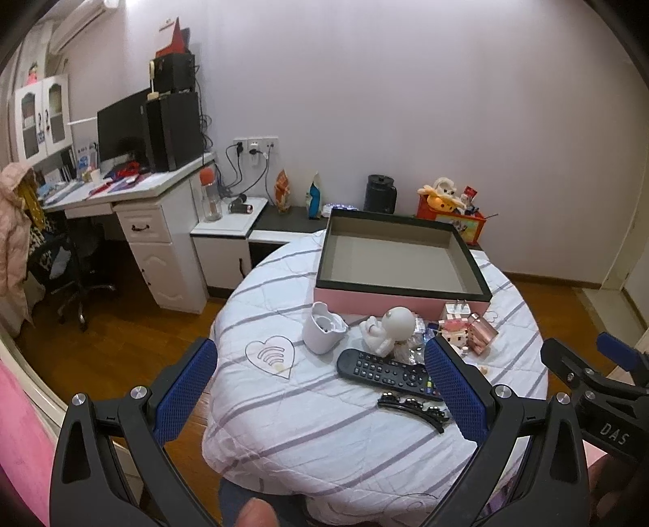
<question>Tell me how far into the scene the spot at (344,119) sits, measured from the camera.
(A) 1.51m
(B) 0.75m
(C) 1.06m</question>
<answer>C</answer>
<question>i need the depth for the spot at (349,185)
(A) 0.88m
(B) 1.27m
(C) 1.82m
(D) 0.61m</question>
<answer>B</answer>
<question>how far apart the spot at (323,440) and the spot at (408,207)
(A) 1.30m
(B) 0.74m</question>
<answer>A</answer>
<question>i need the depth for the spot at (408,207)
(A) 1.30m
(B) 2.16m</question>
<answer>A</answer>
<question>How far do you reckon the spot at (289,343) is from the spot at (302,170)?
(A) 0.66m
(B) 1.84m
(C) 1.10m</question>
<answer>C</answer>
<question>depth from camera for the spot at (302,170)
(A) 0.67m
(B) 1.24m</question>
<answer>B</answer>
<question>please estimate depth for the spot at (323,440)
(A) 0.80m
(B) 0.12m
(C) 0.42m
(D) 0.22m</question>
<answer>D</answer>
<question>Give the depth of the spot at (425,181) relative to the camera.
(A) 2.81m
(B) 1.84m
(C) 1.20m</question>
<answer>C</answer>
